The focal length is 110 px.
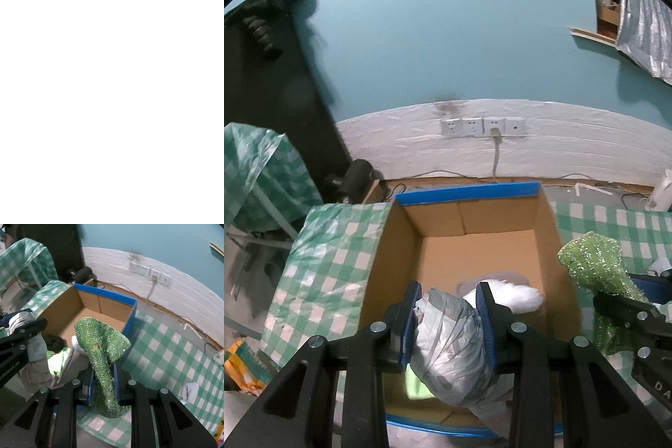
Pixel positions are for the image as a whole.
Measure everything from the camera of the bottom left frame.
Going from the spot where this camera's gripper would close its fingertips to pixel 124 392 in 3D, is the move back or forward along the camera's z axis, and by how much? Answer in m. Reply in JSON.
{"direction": "back", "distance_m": 0.058}

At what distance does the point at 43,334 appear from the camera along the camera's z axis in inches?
11.26

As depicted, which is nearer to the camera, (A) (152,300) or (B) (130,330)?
(B) (130,330)

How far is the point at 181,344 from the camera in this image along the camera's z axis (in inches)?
12.29

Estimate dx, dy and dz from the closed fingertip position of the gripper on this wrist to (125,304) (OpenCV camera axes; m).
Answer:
(0.047, -0.123, 0.157)

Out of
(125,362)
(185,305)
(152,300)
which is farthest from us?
(152,300)

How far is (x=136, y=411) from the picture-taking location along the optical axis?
5.0 centimetres

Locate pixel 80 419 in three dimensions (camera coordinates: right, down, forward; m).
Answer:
(-0.077, 0.220, 0.209)

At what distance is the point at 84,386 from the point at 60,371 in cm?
24.4

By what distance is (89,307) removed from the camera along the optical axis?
392mm

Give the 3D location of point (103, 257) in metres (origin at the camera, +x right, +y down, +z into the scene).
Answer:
(-0.062, -0.692, 0.756)

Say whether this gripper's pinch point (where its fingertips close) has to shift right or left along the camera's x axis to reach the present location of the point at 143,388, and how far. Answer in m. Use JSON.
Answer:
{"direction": "right", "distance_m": 0.032}

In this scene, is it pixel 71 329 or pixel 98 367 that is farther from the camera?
pixel 71 329

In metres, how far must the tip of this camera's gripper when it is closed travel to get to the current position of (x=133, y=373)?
0.175

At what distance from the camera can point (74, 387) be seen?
70mm

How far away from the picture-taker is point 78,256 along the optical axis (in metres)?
0.780

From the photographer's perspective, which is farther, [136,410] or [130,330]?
[130,330]

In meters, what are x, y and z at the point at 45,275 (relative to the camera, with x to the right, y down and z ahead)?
(-0.413, -0.383, 0.491)

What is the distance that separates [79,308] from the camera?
0.398 meters

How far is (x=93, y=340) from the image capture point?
112mm

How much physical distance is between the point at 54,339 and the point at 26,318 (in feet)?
0.597

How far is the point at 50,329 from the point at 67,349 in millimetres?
90

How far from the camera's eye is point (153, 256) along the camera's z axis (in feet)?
1.792

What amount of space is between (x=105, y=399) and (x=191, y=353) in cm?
35.8

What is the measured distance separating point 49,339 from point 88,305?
191mm

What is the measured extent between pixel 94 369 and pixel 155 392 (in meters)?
0.061

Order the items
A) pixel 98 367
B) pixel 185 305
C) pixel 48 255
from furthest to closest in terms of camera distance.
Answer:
pixel 185 305 → pixel 48 255 → pixel 98 367
